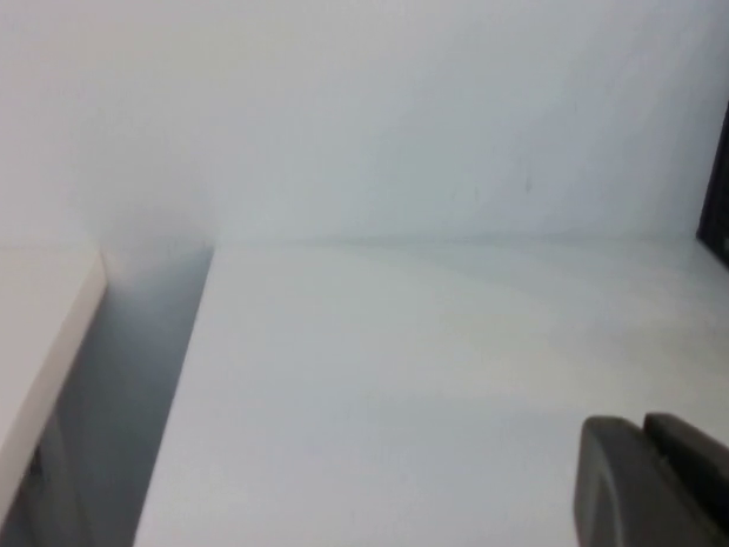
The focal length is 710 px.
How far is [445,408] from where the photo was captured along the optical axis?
1.376 ft

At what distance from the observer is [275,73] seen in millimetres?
497

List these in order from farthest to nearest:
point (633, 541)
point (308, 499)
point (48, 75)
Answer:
point (48, 75), point (308, 499), point (633, 541)

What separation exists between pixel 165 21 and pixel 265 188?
0.440ft

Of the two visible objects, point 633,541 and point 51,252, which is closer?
point 633,541

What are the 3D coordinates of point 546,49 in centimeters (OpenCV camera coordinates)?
(12.8, -15.7, 50.8)

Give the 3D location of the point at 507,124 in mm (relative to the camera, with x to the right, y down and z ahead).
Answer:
(106, -111, 532)

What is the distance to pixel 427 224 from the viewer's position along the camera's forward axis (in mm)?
568

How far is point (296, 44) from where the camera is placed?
488 millimetres

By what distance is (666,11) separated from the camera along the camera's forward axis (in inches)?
19.81

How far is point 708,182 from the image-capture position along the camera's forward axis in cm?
57.1

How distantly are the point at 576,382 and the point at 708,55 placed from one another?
26.5 cm

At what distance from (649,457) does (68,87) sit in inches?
19.12

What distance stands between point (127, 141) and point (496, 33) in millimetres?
272

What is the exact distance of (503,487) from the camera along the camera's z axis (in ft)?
1.21

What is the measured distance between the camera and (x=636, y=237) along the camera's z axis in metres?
0.59

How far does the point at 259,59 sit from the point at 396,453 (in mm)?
282

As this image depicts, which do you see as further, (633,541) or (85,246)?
(85,246)

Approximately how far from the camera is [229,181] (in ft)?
1.76

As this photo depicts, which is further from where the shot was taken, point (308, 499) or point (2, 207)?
point (2, 207)

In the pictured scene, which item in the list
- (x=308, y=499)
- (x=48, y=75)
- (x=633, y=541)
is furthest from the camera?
(x=48, y=75)

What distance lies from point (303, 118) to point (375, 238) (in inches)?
4.50

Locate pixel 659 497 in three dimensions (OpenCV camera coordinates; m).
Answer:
(0.035, 0.026, 0.085)
